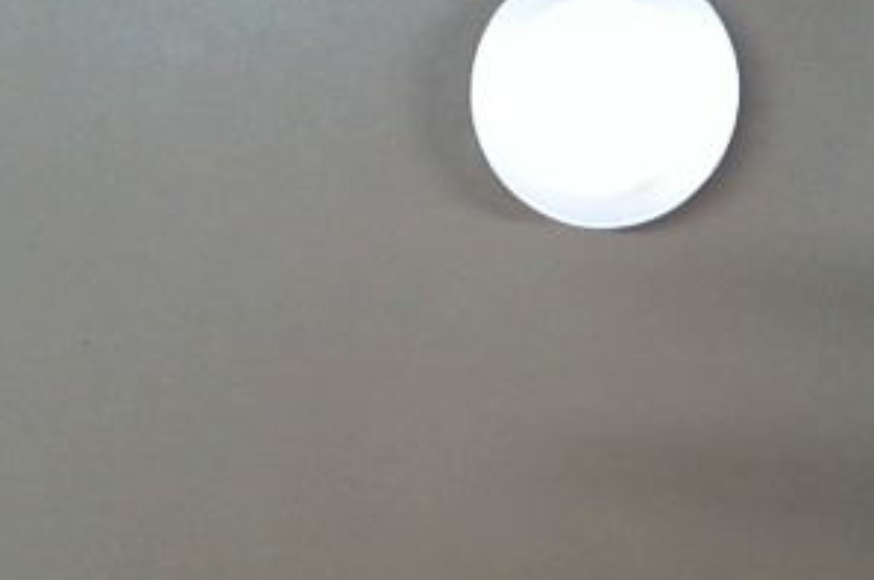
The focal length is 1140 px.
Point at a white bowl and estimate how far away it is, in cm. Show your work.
Position in the image: (608, 77)
Opposite edges: (473, 92), (737, 92)
Span in the image = 737 - 473 = 264 px
Actual span: about 12.4 cm
Depth = focal length * actual span / span in the image = 1140 * 12.4 / 264 = 53.5 cm
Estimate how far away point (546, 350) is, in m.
0.58
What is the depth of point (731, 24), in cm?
54.5
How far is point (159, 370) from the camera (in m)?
0.59
